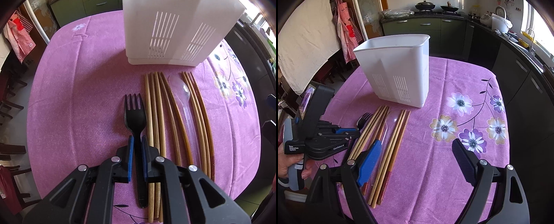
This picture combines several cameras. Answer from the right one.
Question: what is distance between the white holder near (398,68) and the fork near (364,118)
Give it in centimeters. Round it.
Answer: Close to 17 centimeters.

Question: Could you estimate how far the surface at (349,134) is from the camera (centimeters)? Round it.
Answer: Depth: 19 centimeters.

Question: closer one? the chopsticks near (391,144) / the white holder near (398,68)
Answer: The white holder is closer.

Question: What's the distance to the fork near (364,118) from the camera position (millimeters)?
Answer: 258 millimeters.

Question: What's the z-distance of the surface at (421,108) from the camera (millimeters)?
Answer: It's roughly 261 millimeters from the lens.

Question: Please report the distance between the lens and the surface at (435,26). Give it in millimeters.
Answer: The camera is 1168 millimeters from the surface at (435,26).

